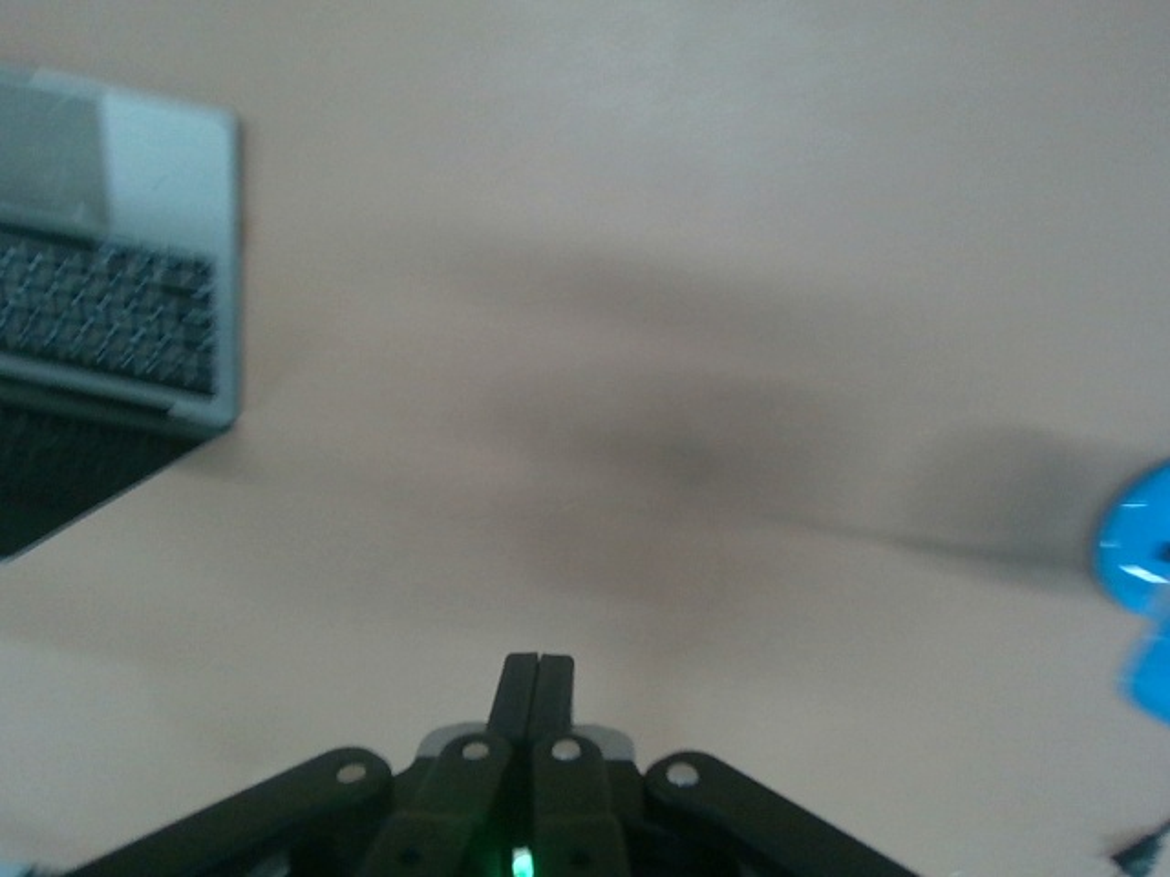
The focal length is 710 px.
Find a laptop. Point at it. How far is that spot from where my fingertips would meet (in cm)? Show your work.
Where the fingertips would meet: at (543, 698), depth: about 16.4 cm
Laptop: at (119, 181), depth: about 45.3 cm
Forward = object depth - fingertip depth = 45.3 - 16.4 = 28.9 cm
Right of the fingertips: about -29.3 cm
Down from the fingertips: about -22.8 cm
Total distance = sqrt(forward^2 + right^2 + down^2) = sqrt(28.9^2 + (-29.3)^2 + (-22.8)^2) = 47.0 cm
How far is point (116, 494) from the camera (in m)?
0.401
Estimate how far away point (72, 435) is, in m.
0.477
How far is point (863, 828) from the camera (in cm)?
63.3
